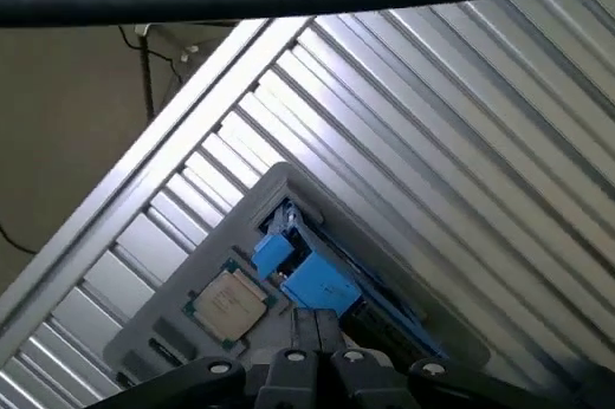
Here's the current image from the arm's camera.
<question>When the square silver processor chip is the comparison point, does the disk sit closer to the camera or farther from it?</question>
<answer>closer</answer>
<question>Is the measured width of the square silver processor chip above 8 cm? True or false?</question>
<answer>False</answer>
